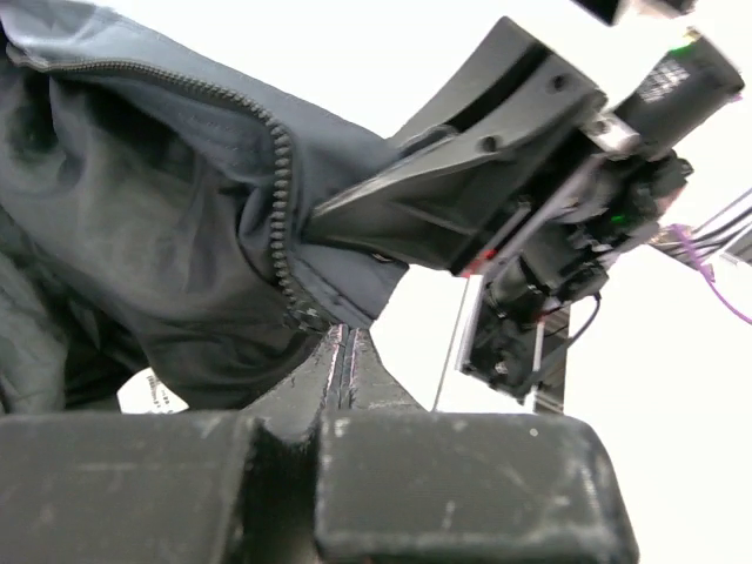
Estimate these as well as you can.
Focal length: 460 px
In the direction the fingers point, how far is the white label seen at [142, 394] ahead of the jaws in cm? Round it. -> Approx. 5 centimeters.
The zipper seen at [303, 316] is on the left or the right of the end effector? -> Left.
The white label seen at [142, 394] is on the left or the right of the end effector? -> Left.
